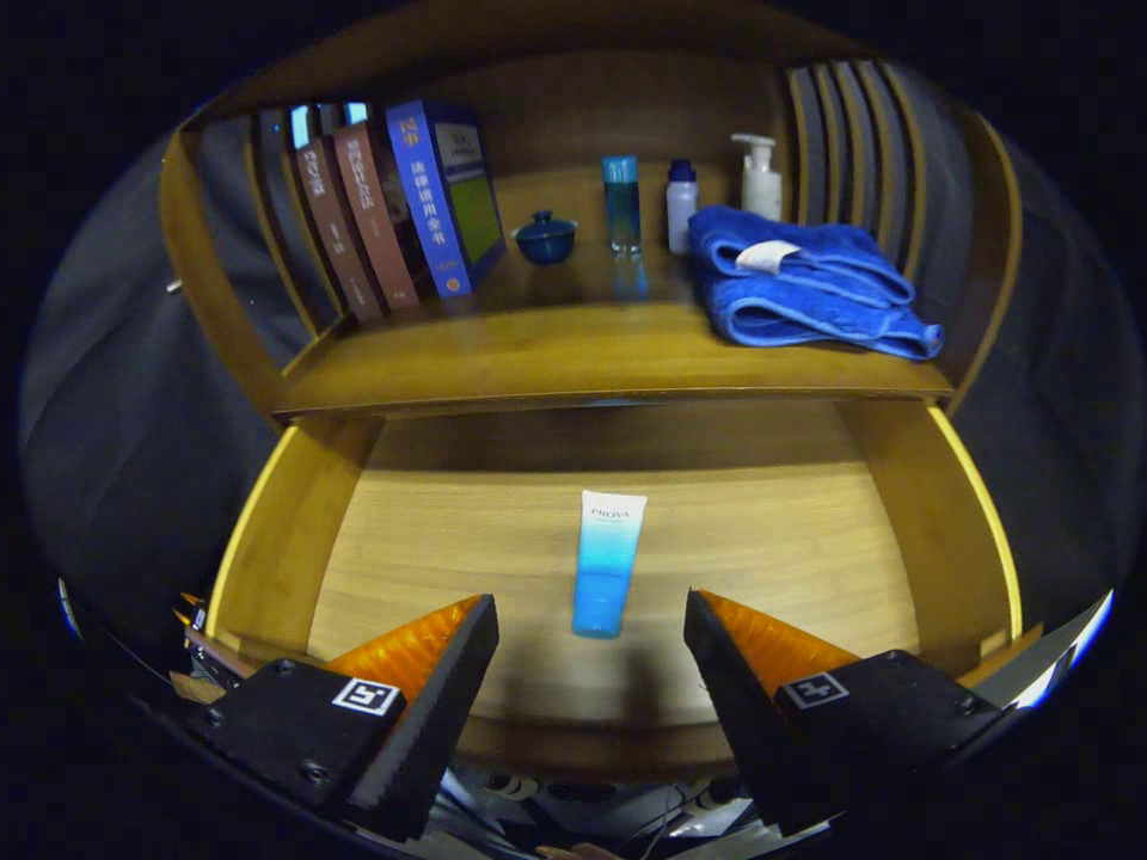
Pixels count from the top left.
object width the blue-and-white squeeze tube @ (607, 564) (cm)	4
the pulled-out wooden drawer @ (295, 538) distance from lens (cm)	24
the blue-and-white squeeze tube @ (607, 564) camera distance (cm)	25
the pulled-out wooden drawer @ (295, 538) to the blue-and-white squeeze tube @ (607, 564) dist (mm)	250
